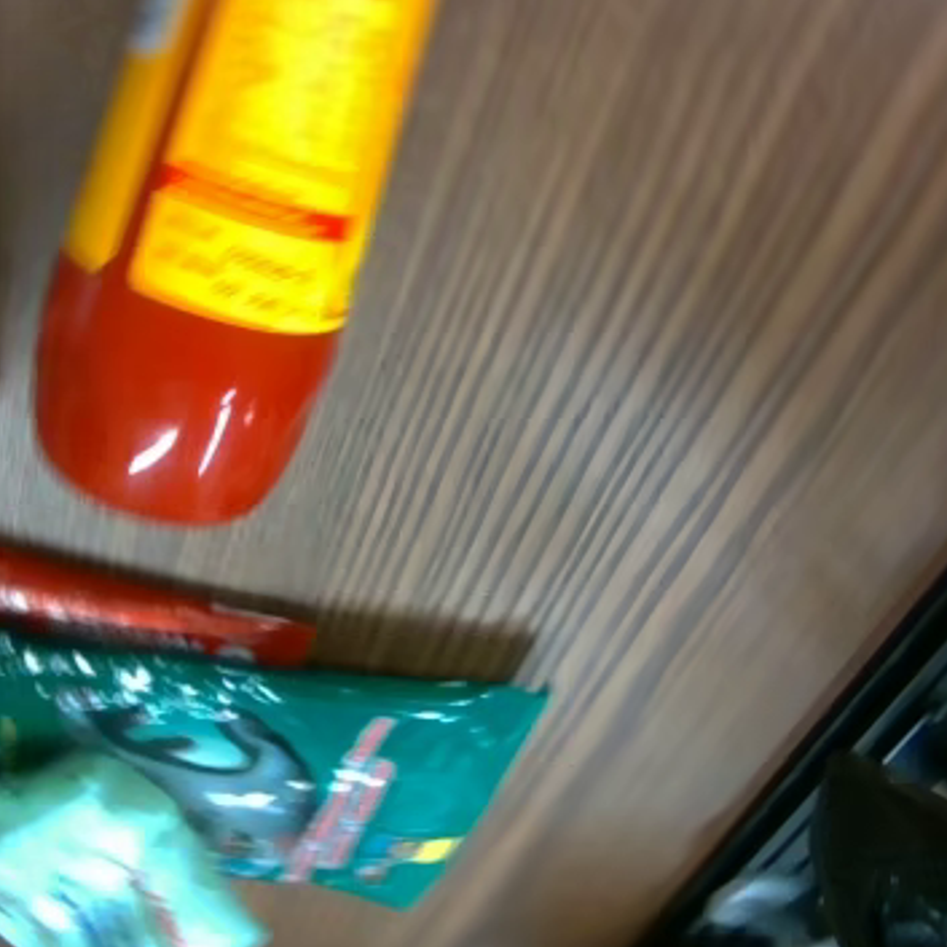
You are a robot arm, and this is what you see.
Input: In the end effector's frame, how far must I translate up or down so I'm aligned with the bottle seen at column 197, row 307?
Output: Up: 3.4 centimeters
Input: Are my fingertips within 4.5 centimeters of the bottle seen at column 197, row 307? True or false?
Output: False
